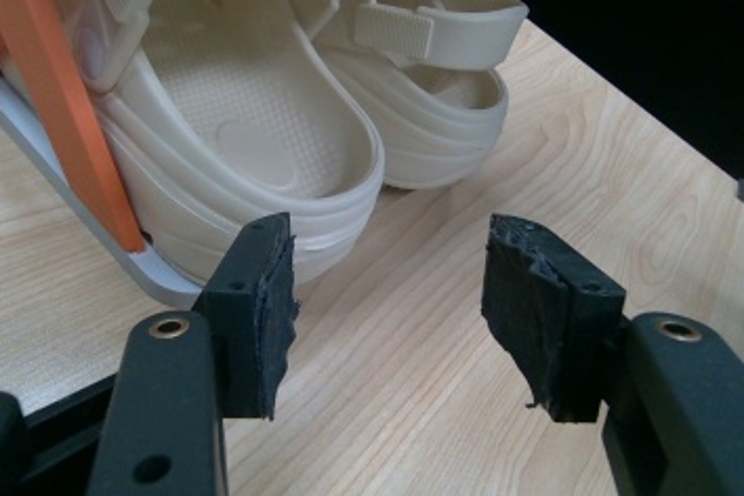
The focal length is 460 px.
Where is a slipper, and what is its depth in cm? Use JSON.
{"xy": [240, 133], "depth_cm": 18.2}
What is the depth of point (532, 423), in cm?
20.4
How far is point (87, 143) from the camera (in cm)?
14.8
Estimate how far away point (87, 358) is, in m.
0.154
